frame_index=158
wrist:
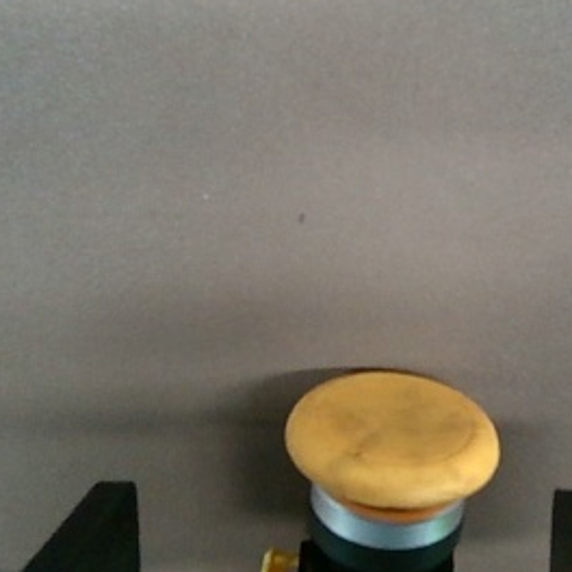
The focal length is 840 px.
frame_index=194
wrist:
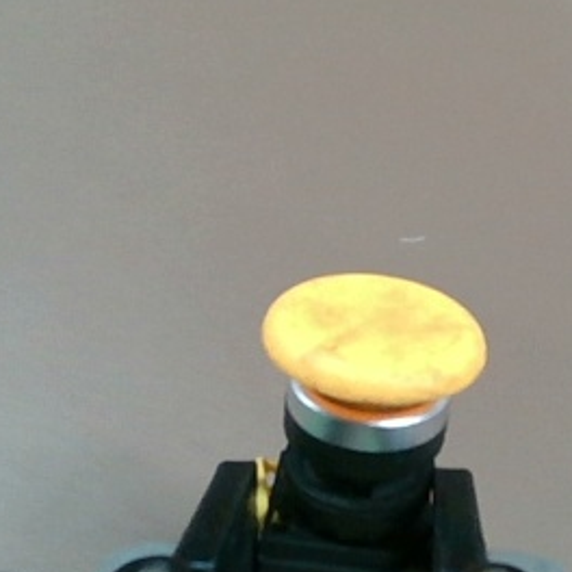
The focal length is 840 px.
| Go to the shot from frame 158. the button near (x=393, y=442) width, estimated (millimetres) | 38 |
